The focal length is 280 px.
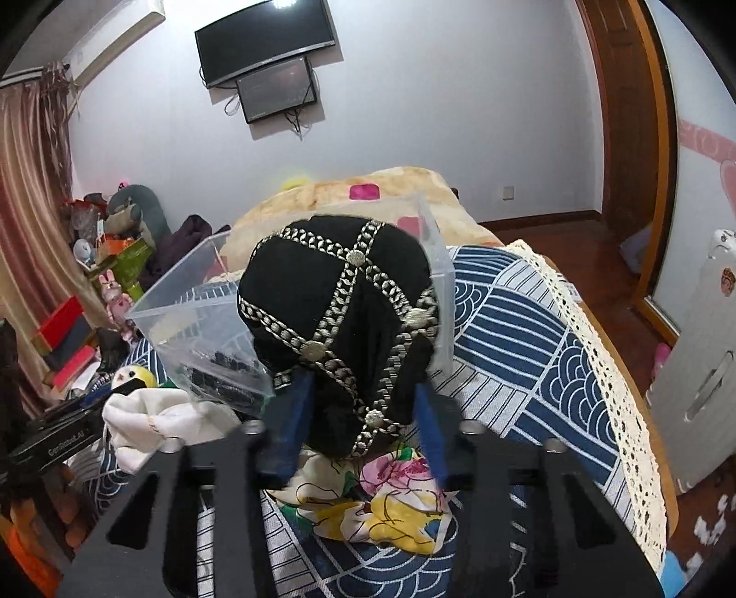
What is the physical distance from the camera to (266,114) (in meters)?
1.16

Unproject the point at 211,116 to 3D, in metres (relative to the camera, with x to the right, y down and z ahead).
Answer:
(-0.833, -1.063, 1.169)

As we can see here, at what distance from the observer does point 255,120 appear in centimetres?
118.6

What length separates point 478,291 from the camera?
22.2cm

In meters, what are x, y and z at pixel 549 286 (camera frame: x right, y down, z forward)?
(0.167, -0.017, 0.212)

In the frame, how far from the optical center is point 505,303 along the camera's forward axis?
7.76 inches

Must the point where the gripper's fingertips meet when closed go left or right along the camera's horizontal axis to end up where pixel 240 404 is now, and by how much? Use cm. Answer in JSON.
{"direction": "left", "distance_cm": 6.1}

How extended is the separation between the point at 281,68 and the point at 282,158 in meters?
0.53

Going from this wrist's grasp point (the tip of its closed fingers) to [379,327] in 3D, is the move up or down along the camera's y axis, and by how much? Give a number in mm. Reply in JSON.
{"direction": "up", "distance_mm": 28}

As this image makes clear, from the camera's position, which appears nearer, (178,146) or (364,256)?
(364,256)

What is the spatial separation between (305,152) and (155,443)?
61.23 inches

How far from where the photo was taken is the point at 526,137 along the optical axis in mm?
1292

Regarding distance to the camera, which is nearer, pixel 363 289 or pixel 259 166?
pixel 363 289

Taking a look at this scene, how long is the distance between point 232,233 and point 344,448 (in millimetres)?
282

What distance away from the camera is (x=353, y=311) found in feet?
0.37

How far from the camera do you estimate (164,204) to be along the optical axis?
1.43 meters

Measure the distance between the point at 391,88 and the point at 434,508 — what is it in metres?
1.63

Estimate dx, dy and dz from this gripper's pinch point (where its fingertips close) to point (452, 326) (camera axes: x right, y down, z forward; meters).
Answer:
(0.050, -0.025, 0.022)

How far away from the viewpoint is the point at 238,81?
1026 millimetres

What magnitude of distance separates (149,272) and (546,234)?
211.3 cm

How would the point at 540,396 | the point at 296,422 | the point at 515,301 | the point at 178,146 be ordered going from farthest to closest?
1. the point at 178,146
2. the point at 515,301
3. the point at 540,396
4. the point at 296,422

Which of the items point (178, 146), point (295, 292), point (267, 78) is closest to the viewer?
point (295, 292)

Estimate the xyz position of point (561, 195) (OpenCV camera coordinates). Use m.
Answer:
(1.401, -0.769, 1.503)

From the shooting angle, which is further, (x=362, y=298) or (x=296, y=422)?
(x=362, y=298)

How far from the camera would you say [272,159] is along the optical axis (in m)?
1.37

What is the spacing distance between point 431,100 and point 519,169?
27.23 inches

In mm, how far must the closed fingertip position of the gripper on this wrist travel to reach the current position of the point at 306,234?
76
